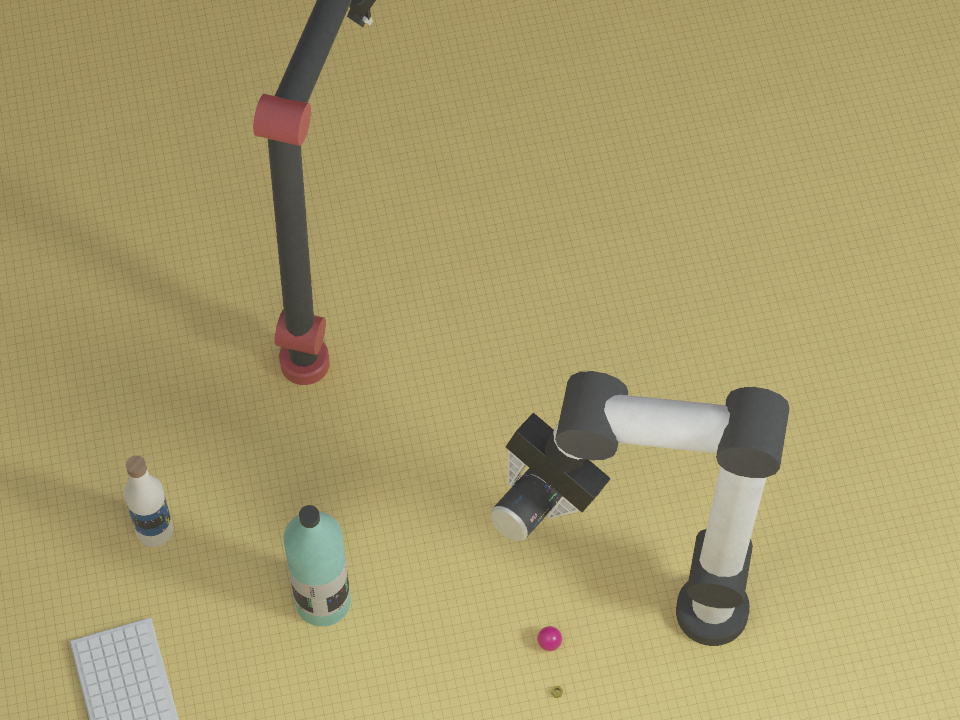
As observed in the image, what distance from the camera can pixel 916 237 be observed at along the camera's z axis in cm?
421.9

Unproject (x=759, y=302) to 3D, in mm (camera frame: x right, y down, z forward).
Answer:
(468, -96, 4159)

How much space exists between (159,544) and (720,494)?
0.97m

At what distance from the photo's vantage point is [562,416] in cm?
340.9

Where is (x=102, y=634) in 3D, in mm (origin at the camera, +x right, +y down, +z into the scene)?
(-587, 427, 3860)

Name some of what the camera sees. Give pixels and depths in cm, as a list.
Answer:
- can (524, 506): 361.2 cm

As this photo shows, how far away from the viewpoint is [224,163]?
14.132ft

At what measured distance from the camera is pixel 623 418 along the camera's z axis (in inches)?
133.11

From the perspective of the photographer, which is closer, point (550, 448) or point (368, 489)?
point (550, 448)

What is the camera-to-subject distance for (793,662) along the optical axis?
384.1 cm

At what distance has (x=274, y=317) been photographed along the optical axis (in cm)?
415.4

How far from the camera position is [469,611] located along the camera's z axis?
3888 mm

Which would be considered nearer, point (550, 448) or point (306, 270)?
point (550, 448)

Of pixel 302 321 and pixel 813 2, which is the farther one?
pixel 813 2

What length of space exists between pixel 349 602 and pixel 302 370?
1.361ft

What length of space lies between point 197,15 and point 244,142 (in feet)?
0.96

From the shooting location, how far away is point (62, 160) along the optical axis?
4.31 meters

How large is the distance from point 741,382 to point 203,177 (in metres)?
1.00
